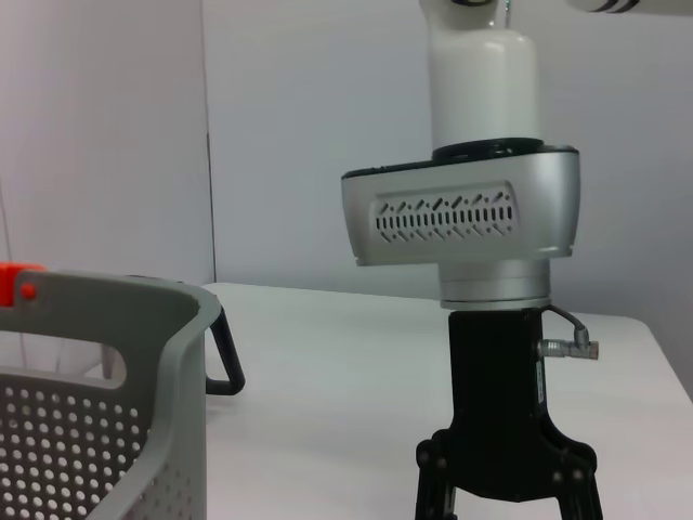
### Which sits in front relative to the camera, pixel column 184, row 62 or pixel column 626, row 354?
pixel column 626, row 354

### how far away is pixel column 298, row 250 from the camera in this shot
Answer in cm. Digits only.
92.6

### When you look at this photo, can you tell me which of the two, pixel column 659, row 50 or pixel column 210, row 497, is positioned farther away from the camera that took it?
pixel column 659, row 50

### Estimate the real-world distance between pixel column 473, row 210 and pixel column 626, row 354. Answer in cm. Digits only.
49.8

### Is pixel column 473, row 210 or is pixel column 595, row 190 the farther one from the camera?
pixel column 595, row 190

